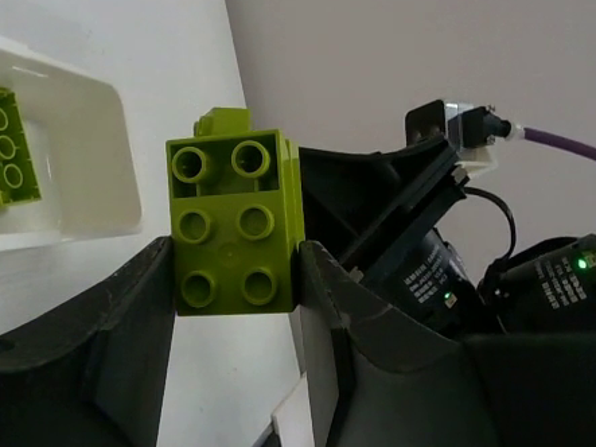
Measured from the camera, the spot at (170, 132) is 514 millimeters away.
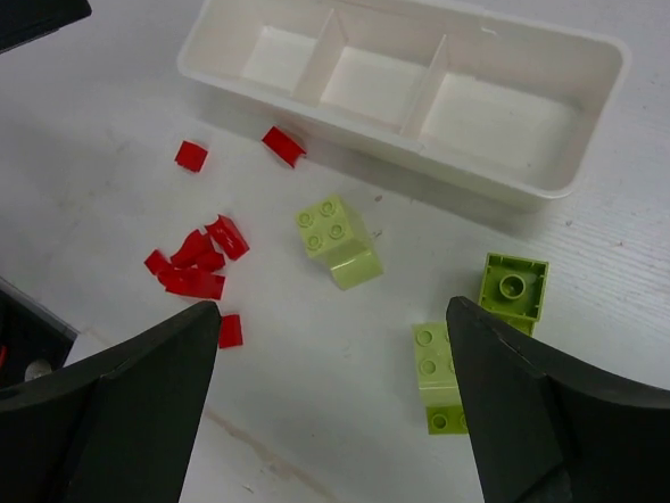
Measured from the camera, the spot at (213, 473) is 332 millimeters away.
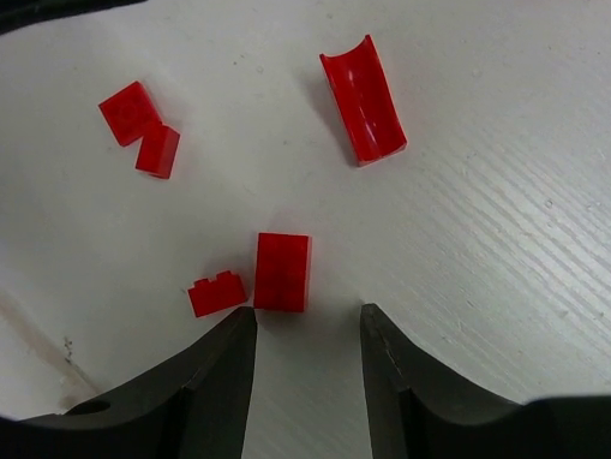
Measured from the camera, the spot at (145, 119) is 160 millimeters away.
